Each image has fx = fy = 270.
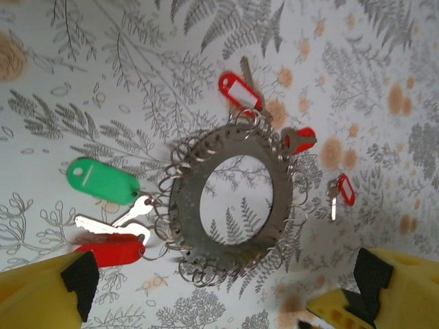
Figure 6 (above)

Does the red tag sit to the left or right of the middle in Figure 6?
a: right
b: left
b
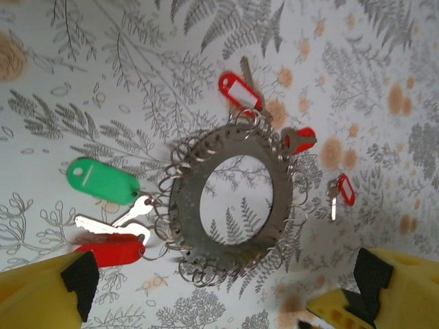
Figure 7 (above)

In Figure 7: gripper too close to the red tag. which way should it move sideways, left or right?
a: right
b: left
a
